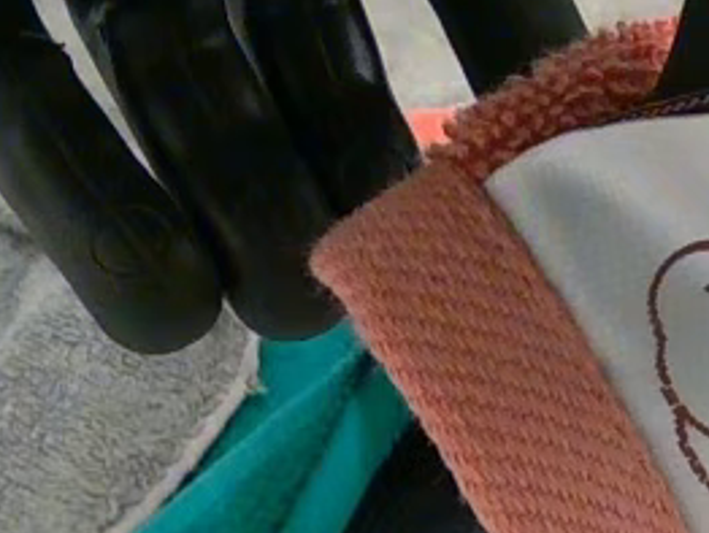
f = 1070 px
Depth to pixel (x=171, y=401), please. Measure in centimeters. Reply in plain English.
Pixel (x=171, y=401) appears at a camera distance of 27.9 centimeters.

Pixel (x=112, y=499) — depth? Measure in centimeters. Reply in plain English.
The depth of pixel (x=112, y=499) is 25.2 centimeters.

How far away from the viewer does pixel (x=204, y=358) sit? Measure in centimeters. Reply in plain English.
Along the camera's viewing axis, pixel (x=204, y=358) is 28.8 centimeters out.

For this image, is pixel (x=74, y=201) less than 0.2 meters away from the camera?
yes

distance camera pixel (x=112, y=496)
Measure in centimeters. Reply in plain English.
The camera sees pixel (x=112, y=496) at a depth of 25.3 centimeters.

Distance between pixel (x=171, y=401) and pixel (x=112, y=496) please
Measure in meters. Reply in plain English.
Going straight from pixel (x=171, y=401) to pixel (x=112, y=496) covers 0.034 meters.

